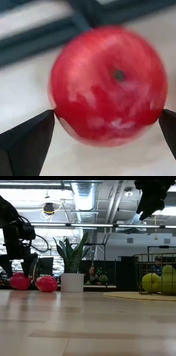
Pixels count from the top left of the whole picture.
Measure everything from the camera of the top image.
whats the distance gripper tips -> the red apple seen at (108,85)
Something like 0.030 m.
